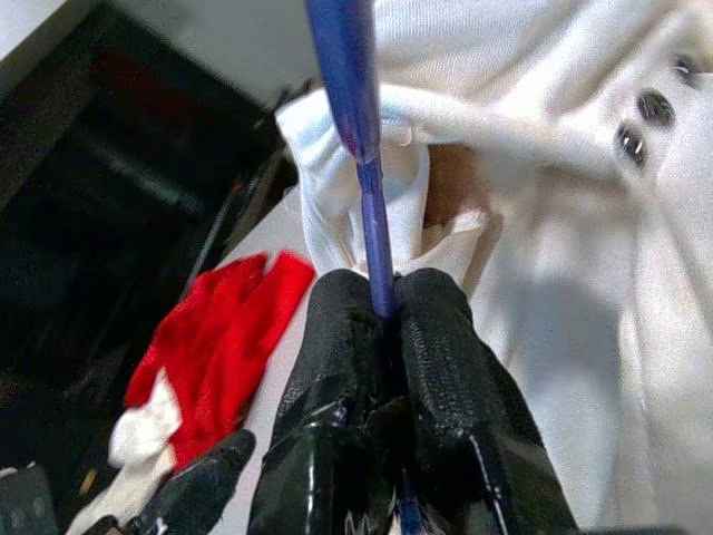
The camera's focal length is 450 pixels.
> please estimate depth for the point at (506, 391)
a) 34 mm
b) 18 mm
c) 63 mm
c
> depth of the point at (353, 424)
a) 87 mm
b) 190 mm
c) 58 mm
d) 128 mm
c
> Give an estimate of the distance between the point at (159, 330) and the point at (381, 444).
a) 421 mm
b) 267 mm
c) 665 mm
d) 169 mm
c
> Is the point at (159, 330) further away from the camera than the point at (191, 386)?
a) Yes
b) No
a
